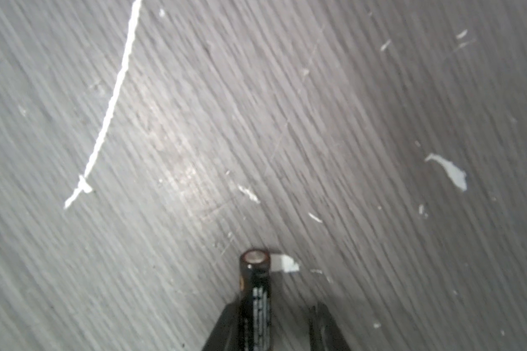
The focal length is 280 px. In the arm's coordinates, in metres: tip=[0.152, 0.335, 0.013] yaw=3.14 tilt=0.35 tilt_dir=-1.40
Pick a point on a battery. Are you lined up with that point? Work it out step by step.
Battery: at (255, 261)
Where the gripper would land: (274, 318)
Gap right in the picture ≈ -0.006 m
Gap up in the picture ≈ 0.020 m
Picture right, in the arm's axes = (cos(yaw), sin(yaw)) = (cos(3.14), sin(3.14)) = (-1.000, 0.002)
Picture up, in the arm's axes = (-sin(yaw), cos(yaw)) = (-0.002, -1.000)
Move = gap right × picture right + gap up × picture up = -0.006 × (-1.000, 0.002) + 0.020 × (-0.002, -1.000) = (0.006, -0.020) m
Goal = tip + move = (0.152, 0.335) + (0.006, -0.020) = (0.158, 0.315) m
Length of the move = √(0.006² + (-0.020)²) = 0.021 m
Lined up (within 0.02 m)? 0.021 ≥ 0.02, so no
